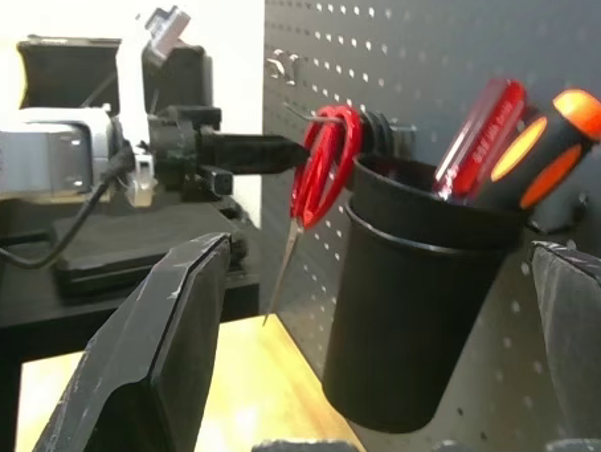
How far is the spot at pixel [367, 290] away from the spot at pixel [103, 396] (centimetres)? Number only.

16.5

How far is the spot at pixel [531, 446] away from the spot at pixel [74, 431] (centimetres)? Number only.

28.9

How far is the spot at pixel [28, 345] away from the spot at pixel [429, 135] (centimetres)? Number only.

75.9

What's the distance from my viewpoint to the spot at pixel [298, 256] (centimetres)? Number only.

59.3

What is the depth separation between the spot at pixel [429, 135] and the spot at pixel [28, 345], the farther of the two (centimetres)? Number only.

50.6

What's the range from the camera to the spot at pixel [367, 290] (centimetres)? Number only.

23.1

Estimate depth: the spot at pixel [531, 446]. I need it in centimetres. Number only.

29.0

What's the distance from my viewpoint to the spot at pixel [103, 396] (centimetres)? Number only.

7.6

